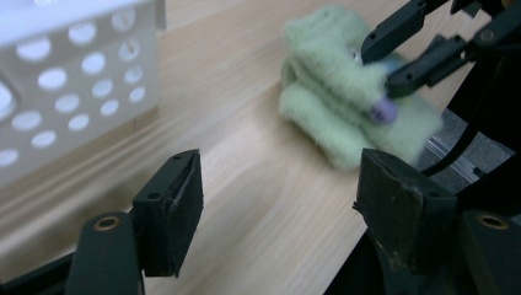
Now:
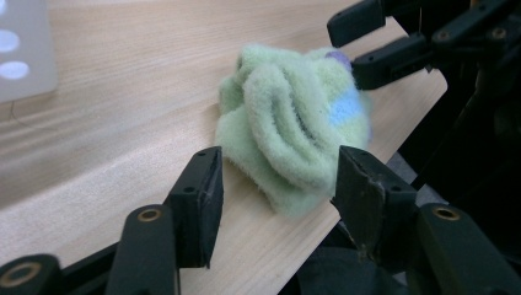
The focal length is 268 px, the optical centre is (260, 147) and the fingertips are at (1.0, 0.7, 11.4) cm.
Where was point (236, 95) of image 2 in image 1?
[292, 72]
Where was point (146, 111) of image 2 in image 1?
[223, 108]
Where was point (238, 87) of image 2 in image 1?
[292, 69]
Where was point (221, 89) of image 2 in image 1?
[282, 68]
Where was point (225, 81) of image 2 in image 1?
[284, 62]
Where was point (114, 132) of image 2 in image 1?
[205, 128]
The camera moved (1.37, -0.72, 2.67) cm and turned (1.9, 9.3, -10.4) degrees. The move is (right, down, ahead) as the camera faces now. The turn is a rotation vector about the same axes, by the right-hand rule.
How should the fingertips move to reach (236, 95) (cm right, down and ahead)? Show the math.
Same point in image 1: (292, 72)
Lens distortion: small
Corrected for the turn = (292, 72) rotated by (-1.9, -9.3, 10.4) degrees = (260, 85)
Disparity in x = 260 - 236 = 24 px
Pixels from centre = 260 - 260 = 0 px
Depth = (focal length * move right - pixels from centre * move ahead) / disparity = (268 * 1.37 - 0 * 2.67) / 24 = (367.16 - 0) / 24 = 367.16 / 24 = 15.3 cm
Right of the camera = (x - centre x) * depth / focal length = (236 - 260) * 15.3 / 268 = -1.4 cm
Down from the camera = (y - centre y) * depth / focal length = (95 - 147) * 15.3 / 268 = -3.0 cm
From the fingertips = (right, down, depth) - fingertips = (-1.4, -3.0, 15.3) - (1.0, 0.7, 11.4) = (-2.4, -3.7, 3.9) cm
Is that point where the fingertips would close? no
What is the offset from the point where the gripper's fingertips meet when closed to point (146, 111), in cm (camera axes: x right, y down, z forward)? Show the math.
Same point in image 1: (223, 108)
Lens distortion: small
Corrected for the turn = (223, 108) rotated by (-1.9, -9.3, 10.4) degrees = (185, 106)
Disparity in x = 185 - 146 = 39 px
Pixels from centre = 185 - 260 = -75 px
Depth = (focal length * move right - pixels from centre * move ahead) / disparity = (268 * 1.37 - (-75) * 2.67) / 39 = (367.16 - (-200.25)) / 39 = 567.41 / 39 = 14.5 cm
Right of the camera = (x - centre x) * depth / focal length = (146 - 260) * 14.5 / 268 = -6.2 cm
Down from the camera = (y - centre y) * depth / focal length = (111 - 147) * 14.5 / 268 = -1.9 cm
From the fingertips = (right, down, depth) - fingertips = (-6.2, -1.9, 14.5) - (1.0, 0.7, 11.4) = (-7.2, -2.6, 3.1) cm
Is that point where the fingertips would close? no
